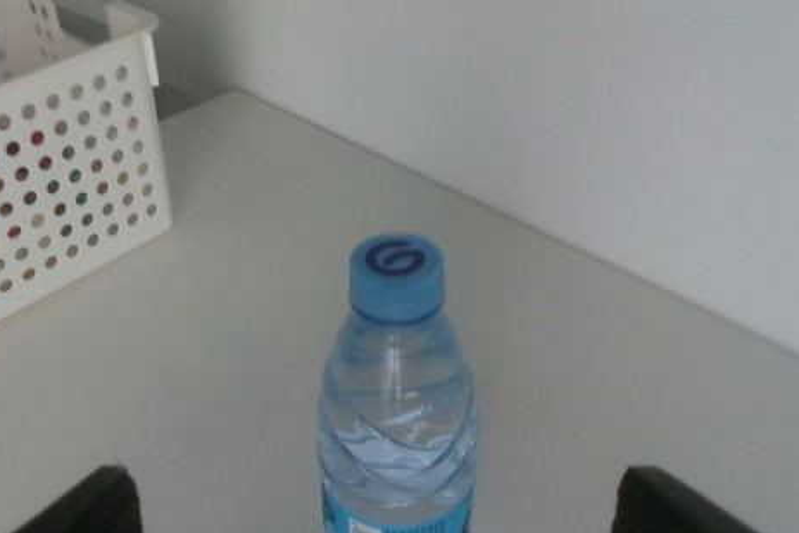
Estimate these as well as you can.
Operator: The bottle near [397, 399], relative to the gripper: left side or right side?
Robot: Right
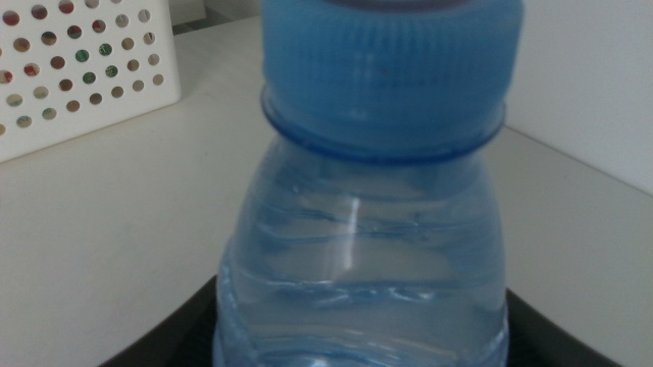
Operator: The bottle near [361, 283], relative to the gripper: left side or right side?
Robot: Right
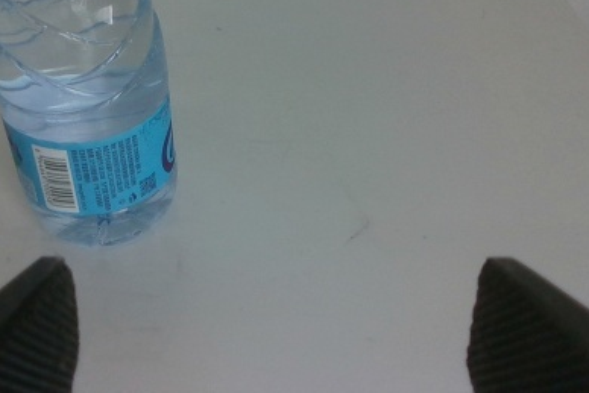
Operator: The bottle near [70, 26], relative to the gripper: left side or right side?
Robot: Left
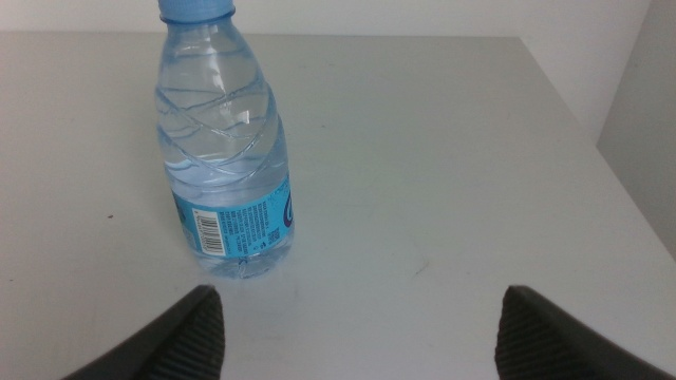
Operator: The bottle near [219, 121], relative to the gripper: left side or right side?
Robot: Left
